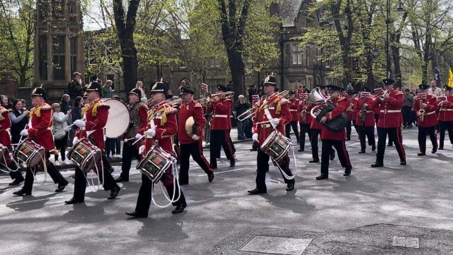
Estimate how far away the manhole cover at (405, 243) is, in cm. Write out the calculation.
Opposite edges: (392, 241), (419, 243)
Actual size: about 31.1 cm
Size in pixels = sqrt((419 - 392)^2 + (243 - 241)^2) = 27 px
Focal length: about 600 px
Distance from the camera = focal length * actual size / size in pixels = 600 * 31.1 / 27 = 691.1 cm
